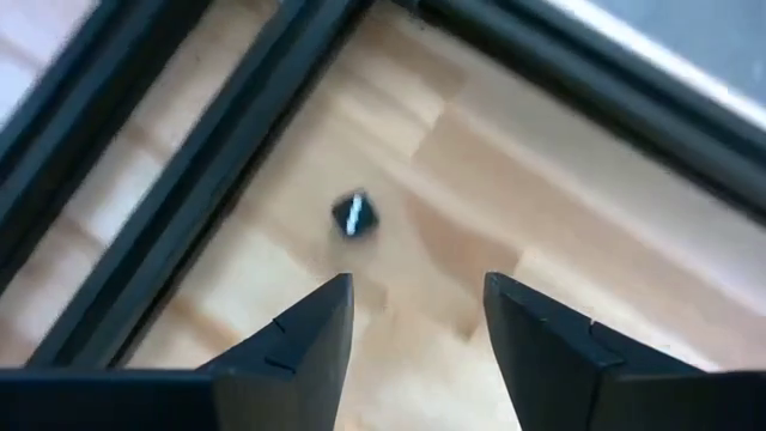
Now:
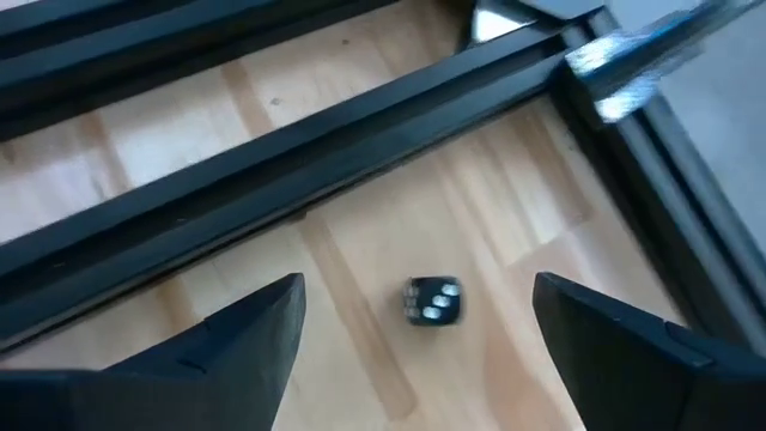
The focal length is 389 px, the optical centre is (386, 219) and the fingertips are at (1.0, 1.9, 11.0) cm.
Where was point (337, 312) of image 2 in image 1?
[295, 260]
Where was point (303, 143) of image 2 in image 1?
[194, 156]
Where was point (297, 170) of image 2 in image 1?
[201, 178]
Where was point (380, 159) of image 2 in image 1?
[253, 138]
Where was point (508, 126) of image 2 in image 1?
[360, 44]
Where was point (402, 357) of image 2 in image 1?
[359, 266]
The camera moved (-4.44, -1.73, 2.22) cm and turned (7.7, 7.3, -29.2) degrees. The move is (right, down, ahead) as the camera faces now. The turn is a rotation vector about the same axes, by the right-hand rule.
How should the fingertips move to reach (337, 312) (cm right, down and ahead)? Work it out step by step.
Same point in image 1: (295, 260)
Lens distortion: small
With the camera's turn undone = (295, 260) rotated by (-7.7, -7.3, 29.2) degrees = (218, 249)
Parallax in x = 218 - 337 = -119 px
Pixels from centre = 218 - 386 = -168 px
Depth = (focal length * move right - pixels from centre * move ahead) / parallax = (389 * (-4.44) - (-168) * 2.22) / (-119) = (-1727.16 - (-372.96)) / (-119) = -1354.2 / (-119) = 11.4 cm
Right of the camera = (x - centre x) * depth / focal length = (337 - 386) * 11.4 / 389 = -1.4 cm
Down from the camera = (y - centre y) * depth / focal length = (312 - 219) * 11.4 / 389 = 2.7 cm
From the fingertips = (right, down, depth) - fingertips = (-1.4, 2.7, 11.4) - (1.0, 1.9, 11.0) = (-2.4, 0.8, 0.4) cm
If I closed now, would that point be between the fingertips? maybe
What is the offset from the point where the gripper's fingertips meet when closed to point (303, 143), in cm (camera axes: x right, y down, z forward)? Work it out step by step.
Same point in image 1: (194, 156)
Lens distortion: small
With the camera's turn undone = (194, 156) rotated by (-7.7, -7.3, 29.2) degrees = (183, 103)
Parallax in x = 183 - 303 = -120 px
Pixels from centre = 183 - 386 = -203 px
Depth = (focal length * move right - pixels from centre * move ahead) / parallax = (389 * (-4.44) - (-203) * 2.22) / (-120) = (-1727.16 - (-450.66)) / (-120) = -1276.5 / (-120) = 10.6 cm
Right of the camera = (x - centre x) * depth / focal length = (303 - 386) * 10.6 / 389 = -2.3 cm
Down from the camera = (y - centre y) * depth / focal length = (143 - 219) * 10.6 / 389 = -2.1 cm
From the fingertips = (right, down, depth) - fingertips = (-2.3, -2.1, 10.6) - (1.0, 1.9, 11.0) = (-3.3, -4.0, -0.4) cm
If I closed now, would that point be between the fingertips? no
